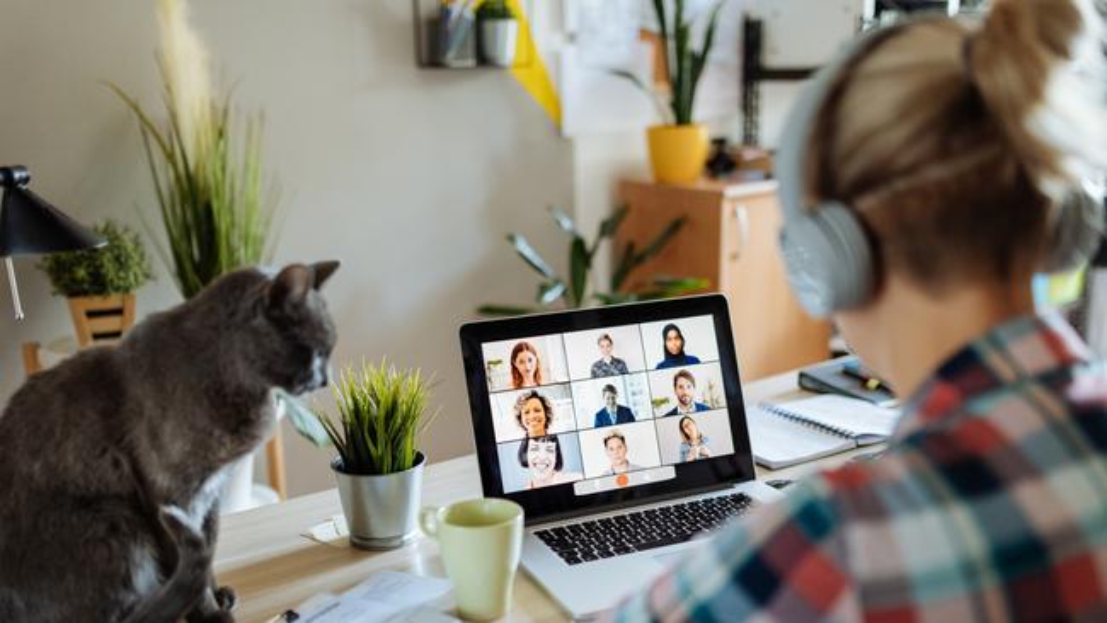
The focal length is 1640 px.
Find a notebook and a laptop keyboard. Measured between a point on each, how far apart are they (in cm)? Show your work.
Notebook: pixel (814, 428), depth ≈ 227.6 cm
Laptop keyboard: pixel (642, 528), depth ≈ 193.2 cm
Offset across the image ≈ 27.4 cm
Depth offset = 227.6 − 193.2 = 34.4 cm
Straight-line distance = √(offset across the image² + depth offset²) = √(27.4² + 34.4²) = 44.0 cm
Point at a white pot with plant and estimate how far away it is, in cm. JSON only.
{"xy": [378, 451], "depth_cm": 190.2}
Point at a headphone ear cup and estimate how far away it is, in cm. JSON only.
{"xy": [828, 259], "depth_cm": 136.3}
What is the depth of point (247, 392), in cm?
161.0
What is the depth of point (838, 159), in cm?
134.9
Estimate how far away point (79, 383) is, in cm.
159.4
